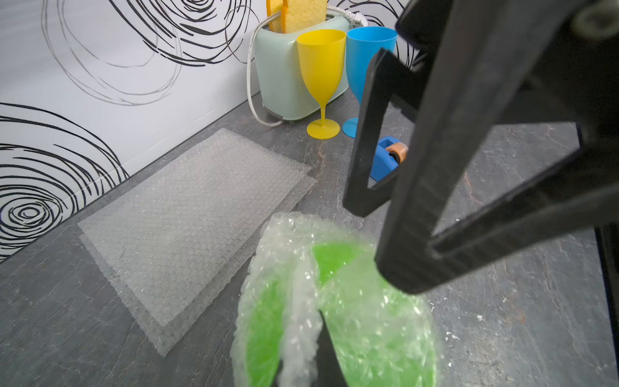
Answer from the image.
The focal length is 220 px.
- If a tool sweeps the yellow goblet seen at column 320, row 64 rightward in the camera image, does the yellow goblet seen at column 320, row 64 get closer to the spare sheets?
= no
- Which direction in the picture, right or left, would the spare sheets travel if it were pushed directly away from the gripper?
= left
